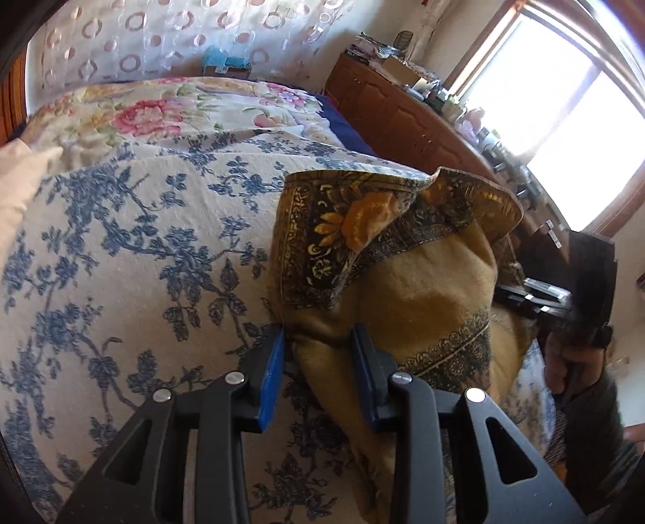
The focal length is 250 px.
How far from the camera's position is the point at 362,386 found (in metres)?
0.082

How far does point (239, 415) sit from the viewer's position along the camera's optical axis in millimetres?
63

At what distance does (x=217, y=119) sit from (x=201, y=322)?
798 mm

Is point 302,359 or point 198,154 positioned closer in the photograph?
point 302,359

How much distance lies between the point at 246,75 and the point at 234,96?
660mm

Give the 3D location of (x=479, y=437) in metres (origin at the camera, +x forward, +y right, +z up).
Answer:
(0.045, 0.044, -0.047)

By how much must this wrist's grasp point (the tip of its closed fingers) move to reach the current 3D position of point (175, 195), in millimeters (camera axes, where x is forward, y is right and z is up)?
(11, -98, 84)

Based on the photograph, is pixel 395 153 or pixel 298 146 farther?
pixel 395 153

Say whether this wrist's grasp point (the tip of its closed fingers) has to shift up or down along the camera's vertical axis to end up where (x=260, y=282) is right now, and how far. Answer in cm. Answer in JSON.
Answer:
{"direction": "up", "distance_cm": 2.7}

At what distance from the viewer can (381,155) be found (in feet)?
4.726

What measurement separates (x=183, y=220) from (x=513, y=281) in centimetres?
32.3

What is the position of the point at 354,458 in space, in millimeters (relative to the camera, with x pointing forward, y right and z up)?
(100, 18, -99)

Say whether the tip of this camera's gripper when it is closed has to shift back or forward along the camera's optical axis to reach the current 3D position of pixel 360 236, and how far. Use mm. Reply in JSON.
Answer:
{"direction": "back", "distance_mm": 26}

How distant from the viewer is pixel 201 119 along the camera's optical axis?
62.5cm

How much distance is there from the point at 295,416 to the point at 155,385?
6.9 cm

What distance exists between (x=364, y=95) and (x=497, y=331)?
1762mm

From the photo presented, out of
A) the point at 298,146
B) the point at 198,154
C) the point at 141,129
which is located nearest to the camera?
the point at 198,154

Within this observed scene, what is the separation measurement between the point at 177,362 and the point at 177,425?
45 millimetres

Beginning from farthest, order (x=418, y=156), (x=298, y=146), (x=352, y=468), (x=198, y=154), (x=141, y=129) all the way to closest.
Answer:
(x=418, y=156)
(x=141, y=129)
(x=298, y=146)
(x=198, y=154)
(x=352, y=468)

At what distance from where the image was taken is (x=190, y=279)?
0.119 m

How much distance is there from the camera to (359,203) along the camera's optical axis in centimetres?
10.3

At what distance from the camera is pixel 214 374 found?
0.331 ft

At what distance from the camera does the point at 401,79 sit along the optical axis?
117.5 centimetres

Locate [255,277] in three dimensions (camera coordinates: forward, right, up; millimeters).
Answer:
(135, -37, -5)

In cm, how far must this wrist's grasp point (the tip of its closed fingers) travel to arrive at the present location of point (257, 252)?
6.0

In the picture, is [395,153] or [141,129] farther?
[395,153]

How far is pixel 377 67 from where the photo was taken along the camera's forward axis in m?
1.245
